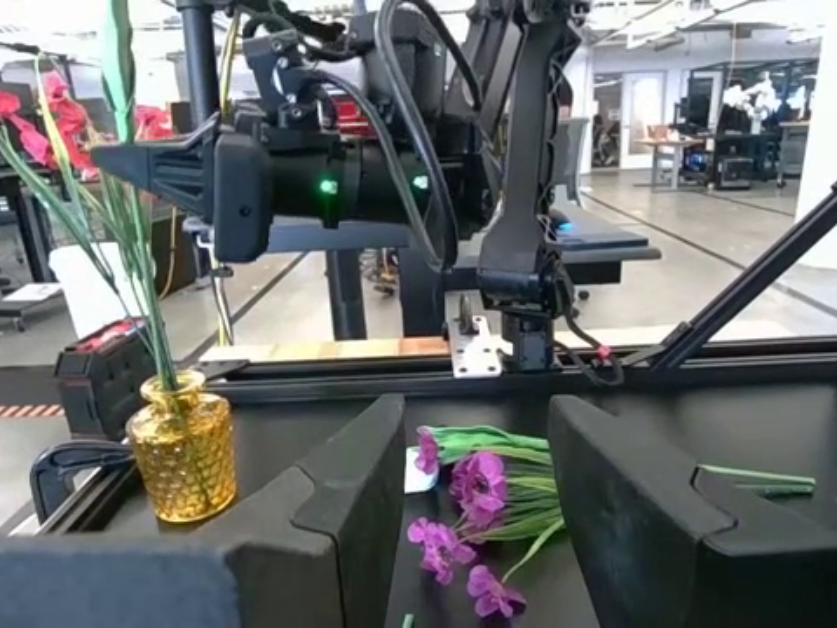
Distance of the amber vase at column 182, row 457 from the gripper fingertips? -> It measures 354 mm.
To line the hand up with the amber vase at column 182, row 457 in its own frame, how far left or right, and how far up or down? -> Go 187 mm left and 174 mm down.
